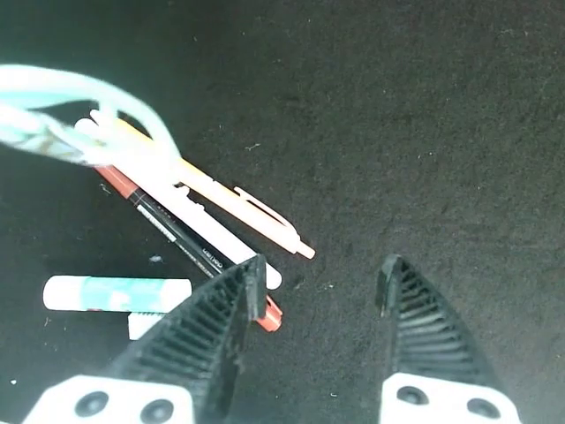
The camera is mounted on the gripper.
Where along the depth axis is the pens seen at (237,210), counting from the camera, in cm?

22.9 cm.

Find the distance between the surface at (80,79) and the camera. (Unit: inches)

8.9 in.

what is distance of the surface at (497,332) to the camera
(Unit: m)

0.255 m.

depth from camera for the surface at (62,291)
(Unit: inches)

9.2 in.

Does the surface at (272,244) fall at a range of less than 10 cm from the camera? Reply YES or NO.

NO.

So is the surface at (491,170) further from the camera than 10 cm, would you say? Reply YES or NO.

YES.

